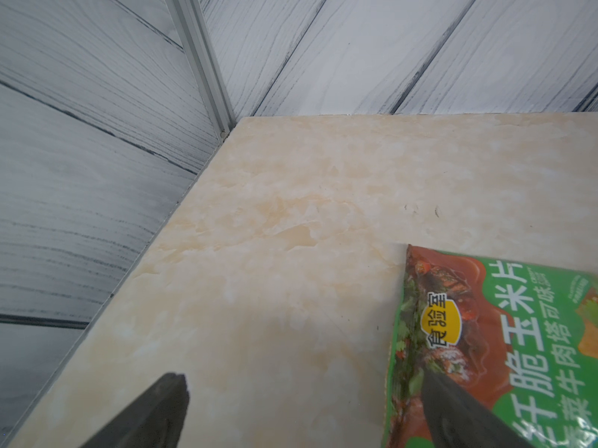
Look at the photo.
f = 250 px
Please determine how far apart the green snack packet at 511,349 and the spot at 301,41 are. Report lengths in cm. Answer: They're about 36.2 centimeters apart.
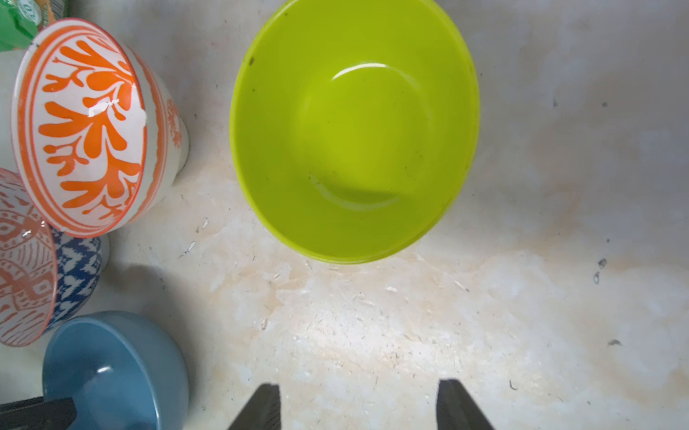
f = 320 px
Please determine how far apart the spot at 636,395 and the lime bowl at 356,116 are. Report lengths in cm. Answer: They're about 18.6 centimeters apart.
